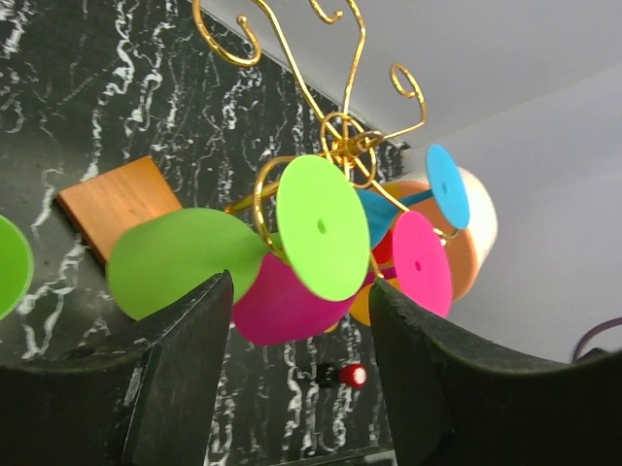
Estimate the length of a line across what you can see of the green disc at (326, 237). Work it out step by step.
Physical size ≈ 7.4 cm
Edge pixels: (303, 156), (344, 299)
Size in the image = √((344 − 303)² + (299 − 156)²) = 149 px
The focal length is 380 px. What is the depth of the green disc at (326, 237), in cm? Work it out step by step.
Depth = focal length × physical size ÷ size in the image = 380 × 7.4 ÷ 149 = 18.9 cm
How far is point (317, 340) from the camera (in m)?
0.644
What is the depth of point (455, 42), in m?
0.739
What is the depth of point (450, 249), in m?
0.586
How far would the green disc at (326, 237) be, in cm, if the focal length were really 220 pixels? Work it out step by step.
Depth = focal length × physical size ÷ size in the image = 220 × 7.4 ÷ 149 = 10.9 cm
